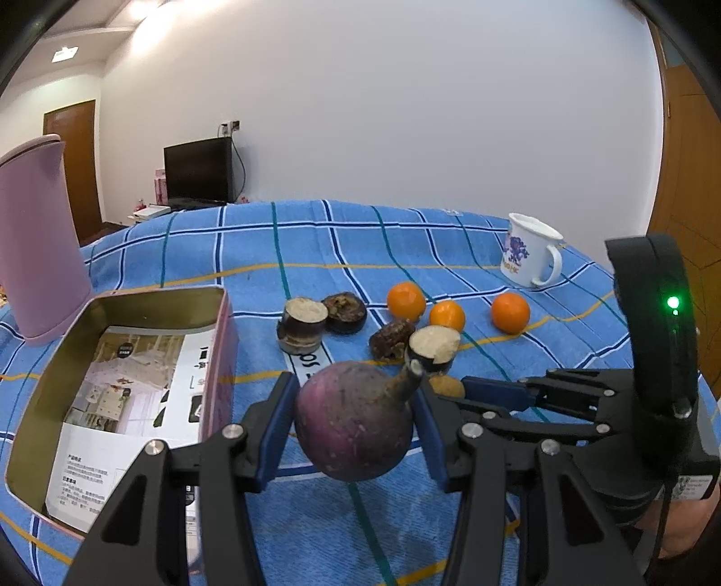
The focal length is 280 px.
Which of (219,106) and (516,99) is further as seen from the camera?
(219,106)

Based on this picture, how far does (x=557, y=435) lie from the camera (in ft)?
0.274

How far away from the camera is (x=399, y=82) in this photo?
979 millimetres

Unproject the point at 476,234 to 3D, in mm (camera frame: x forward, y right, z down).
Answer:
(437, 218, -130)

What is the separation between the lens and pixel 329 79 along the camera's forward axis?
1073 millimetres

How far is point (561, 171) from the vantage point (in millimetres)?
888

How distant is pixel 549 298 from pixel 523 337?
0.161 meters

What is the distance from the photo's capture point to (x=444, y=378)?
18.3 centimetres

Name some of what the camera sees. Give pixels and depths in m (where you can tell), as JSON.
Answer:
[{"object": "blue checked cloth", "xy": [316, 253], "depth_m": 0.348}, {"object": "pink kettle", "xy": [36, 239]}, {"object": "white enamel mug", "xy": [532, 255], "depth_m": 0.344}, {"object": "small brown fruit", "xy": [446, 386], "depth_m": 0.176}, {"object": "printed leaflet", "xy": [131, 406], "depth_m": 0.144}, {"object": "open pink tin", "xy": [216, 361], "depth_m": 0.150}]

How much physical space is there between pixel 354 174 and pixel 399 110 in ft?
1.369

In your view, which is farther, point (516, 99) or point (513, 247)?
point (516, 99)

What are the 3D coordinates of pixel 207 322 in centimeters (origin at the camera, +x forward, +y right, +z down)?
(22.2, -13.0, 1.2)

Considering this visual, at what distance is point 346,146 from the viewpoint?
124.9cm

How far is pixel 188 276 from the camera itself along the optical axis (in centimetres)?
28.9

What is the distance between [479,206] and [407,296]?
1156mm

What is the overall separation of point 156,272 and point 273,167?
1.425m

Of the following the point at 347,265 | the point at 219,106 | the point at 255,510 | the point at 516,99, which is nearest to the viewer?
the point at 255,510

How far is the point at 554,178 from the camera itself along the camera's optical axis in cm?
91.9
